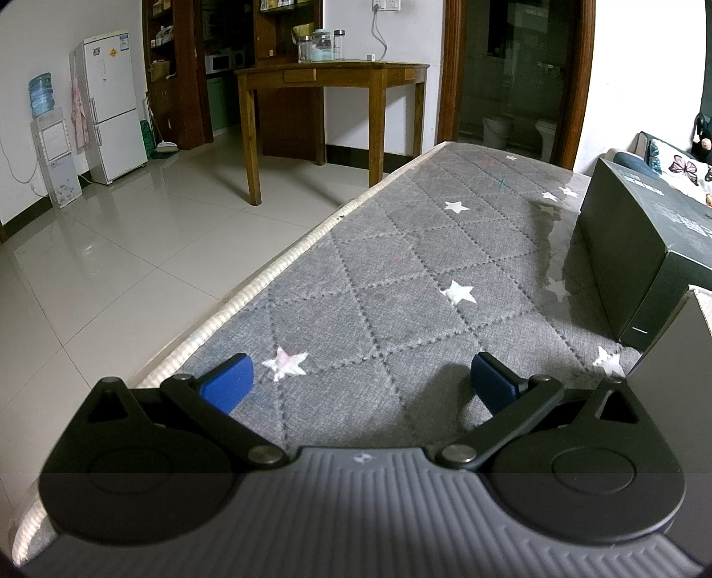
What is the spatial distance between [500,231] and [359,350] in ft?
0.570

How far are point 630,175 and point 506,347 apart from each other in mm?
222

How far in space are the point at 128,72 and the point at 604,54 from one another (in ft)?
11.779

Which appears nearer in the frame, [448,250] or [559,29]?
[448,250]

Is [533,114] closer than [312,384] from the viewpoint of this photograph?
No

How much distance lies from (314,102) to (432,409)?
2369mm

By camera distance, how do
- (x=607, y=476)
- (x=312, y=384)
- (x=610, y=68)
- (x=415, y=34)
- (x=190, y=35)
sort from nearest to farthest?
(x=607, y=476) < (x=312, y=384) < (x=610, y=68) < (x=415, y=34) < (x=190, y=35)

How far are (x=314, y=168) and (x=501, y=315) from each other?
7.399ft

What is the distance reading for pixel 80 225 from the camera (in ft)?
5.592

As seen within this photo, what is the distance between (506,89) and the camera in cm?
304.6

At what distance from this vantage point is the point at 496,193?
33.2 cm

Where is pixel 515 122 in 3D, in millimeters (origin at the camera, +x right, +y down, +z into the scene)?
(1581, -1652, 2939)

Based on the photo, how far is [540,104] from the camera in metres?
2.913

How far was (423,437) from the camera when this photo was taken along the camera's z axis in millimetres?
130

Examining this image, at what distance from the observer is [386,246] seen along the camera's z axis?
24.4 cm

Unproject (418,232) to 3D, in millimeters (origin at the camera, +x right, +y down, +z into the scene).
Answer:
(43, -38, 262)

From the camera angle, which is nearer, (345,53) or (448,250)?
(448,250)

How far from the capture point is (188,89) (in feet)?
8.310

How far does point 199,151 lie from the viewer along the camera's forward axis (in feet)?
9.115

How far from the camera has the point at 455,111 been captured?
185.0 centimetres

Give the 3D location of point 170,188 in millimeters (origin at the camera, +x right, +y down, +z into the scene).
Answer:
(-1406, -673, 2078)

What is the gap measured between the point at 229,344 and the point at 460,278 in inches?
5.87

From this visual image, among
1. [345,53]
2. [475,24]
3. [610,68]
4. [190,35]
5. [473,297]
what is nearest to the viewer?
[473,297]
